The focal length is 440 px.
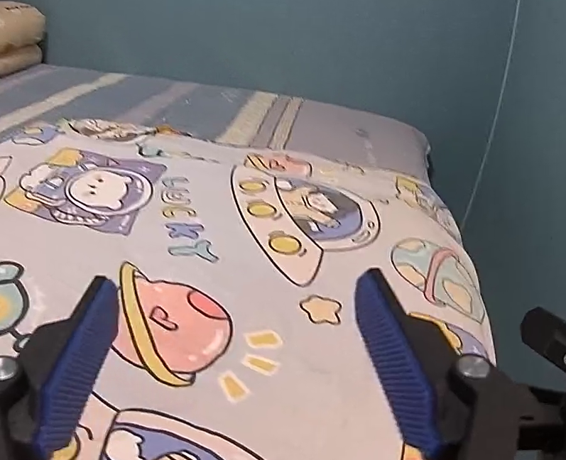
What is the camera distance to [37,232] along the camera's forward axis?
57.7cm

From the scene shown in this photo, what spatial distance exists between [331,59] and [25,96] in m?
1.172

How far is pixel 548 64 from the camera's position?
111.0 cm

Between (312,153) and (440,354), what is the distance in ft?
3.468

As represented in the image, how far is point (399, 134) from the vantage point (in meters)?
1.460

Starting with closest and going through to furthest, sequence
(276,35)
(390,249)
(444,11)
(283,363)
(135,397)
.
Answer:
(135,397)
(283,363)
(390,249)
(444,11)
(276,35)

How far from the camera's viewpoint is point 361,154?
3.855ft

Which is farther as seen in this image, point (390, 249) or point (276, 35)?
point (276, 35)

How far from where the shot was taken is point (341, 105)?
5.554 feet

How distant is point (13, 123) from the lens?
1.058 meters

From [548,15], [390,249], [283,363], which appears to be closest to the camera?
[283,363]

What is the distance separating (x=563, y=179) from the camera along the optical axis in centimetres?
98.0

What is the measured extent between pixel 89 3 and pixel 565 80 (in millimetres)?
1934

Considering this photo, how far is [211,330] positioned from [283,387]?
4.40 inches

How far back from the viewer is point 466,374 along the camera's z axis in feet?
0.276

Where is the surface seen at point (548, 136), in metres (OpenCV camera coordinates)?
(0.789, -0.242, 1.093)

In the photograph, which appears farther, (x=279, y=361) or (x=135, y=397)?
(x=279, y=361)

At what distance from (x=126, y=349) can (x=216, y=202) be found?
1.145ft

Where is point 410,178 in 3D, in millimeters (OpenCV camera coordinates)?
(315, -120, 1041)

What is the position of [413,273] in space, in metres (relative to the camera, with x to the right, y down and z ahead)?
(0.186, 0.065, 0.603)

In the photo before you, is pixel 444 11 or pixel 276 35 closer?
pixel 444 11

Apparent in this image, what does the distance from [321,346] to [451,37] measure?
4.752 feet

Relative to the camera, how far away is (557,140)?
1038mm
